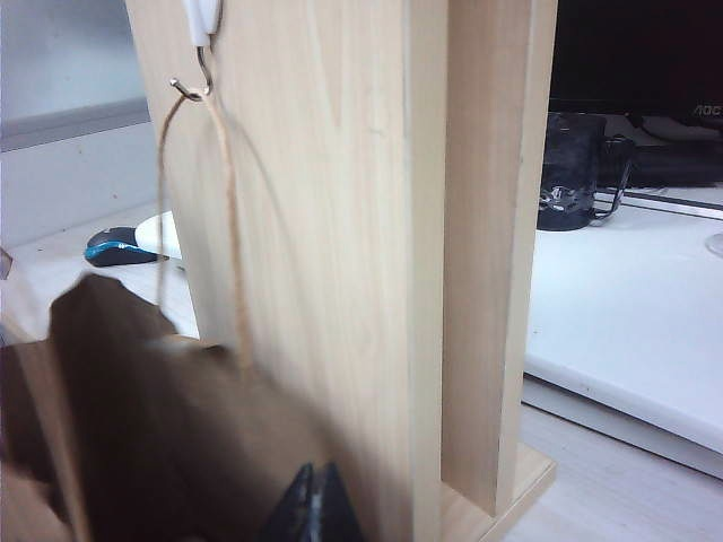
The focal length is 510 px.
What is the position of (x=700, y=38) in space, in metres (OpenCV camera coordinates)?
(0.318, -0.220, 0.490)

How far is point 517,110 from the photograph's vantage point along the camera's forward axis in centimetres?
18.5

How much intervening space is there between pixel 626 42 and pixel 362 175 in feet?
1.647

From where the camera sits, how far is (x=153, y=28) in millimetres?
242

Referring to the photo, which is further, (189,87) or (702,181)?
(702,181)

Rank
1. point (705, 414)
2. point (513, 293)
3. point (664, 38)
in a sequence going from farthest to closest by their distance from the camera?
point (664, 38), point (705, 414), point (513, 293)

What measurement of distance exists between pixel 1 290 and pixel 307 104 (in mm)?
584

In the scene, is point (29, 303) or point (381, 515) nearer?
point (381, 515)

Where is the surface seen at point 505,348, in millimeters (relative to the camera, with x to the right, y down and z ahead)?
(61, 35, 227)

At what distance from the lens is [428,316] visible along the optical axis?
17.2 cm

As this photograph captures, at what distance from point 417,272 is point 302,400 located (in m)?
0.115

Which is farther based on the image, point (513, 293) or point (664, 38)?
point (664, 38)

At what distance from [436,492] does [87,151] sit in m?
0.744

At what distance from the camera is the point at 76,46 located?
2.346 ft

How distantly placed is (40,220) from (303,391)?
2.164 feet

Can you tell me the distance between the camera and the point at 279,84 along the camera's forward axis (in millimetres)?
180

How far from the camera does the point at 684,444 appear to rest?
295 millimetres

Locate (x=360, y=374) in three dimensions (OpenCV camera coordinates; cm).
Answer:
(-0.3, 4.1, 20.0)

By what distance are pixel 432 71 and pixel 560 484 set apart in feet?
0.864

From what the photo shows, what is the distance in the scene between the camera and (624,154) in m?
0.487

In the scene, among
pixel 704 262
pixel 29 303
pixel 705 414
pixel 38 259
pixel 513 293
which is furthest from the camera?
pixel 38 259

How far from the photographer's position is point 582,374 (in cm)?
32.0

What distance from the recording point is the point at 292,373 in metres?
0.246
